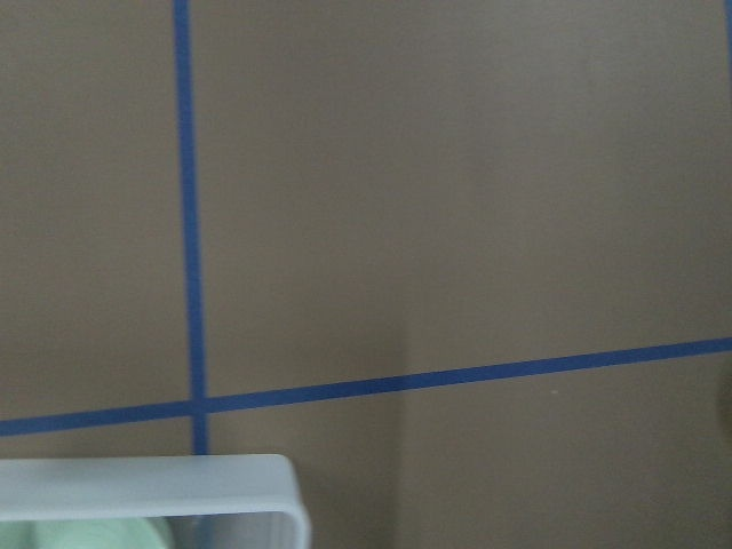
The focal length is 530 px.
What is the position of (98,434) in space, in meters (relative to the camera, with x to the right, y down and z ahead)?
(-0.165, 0.096, 0.327)

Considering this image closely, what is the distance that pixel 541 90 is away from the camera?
36.9 centimetres

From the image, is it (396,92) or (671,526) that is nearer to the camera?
(396,92)

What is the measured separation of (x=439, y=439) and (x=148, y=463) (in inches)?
7.20

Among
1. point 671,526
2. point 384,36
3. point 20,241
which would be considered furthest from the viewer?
point 671,526

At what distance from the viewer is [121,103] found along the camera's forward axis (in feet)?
1.08

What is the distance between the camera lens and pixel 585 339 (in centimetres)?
37.1

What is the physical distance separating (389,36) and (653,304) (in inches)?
10.34

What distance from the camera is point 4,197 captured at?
0.32 meters

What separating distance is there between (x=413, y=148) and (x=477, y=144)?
0.04 m

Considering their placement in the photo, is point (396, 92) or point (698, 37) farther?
point (698, 37)

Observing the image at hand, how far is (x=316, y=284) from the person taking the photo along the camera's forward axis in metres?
0.35

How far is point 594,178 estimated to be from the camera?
14.72 inches

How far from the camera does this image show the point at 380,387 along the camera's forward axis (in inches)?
13.81

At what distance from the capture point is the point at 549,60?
370mm

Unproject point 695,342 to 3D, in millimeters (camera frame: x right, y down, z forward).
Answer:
(238, 47, 383)

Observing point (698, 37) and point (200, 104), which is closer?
point (200, 104)

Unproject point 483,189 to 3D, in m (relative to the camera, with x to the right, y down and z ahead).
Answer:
(0.079, -0.060, 0.362)

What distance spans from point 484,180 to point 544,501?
0.23 meters

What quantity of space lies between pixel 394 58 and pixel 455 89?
46 millimetres

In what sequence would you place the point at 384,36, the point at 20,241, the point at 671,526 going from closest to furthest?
the point at 20,241 < the point at 384,36 < the point at 671,526

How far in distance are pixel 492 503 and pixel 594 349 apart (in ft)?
0.42

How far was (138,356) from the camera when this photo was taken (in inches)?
12.99
